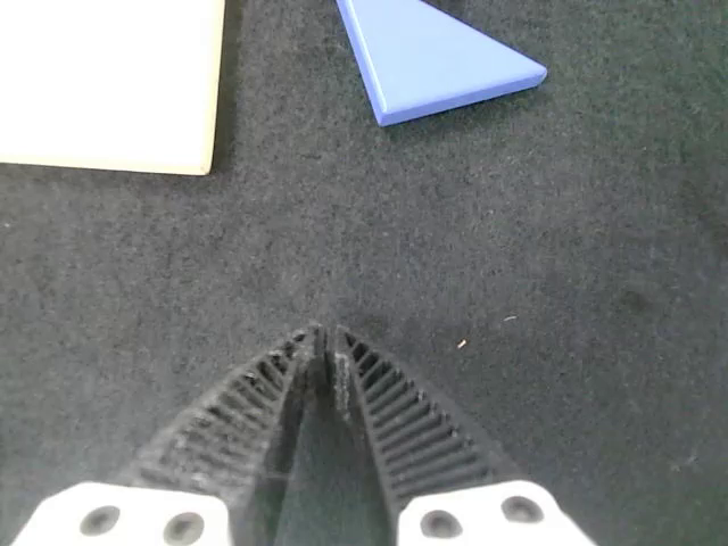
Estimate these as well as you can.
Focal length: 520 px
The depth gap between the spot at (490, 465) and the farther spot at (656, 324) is 2 inches.
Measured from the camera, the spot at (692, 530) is 5 inches away.
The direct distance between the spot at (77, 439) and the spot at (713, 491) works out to 7 inches.
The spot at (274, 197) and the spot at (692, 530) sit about 6 inches from each other.
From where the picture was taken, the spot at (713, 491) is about 5 inches away.
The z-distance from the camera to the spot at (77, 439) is 5 inches.
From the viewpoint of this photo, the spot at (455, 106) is 6 inches away.
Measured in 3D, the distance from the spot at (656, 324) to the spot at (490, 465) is 3 inches.
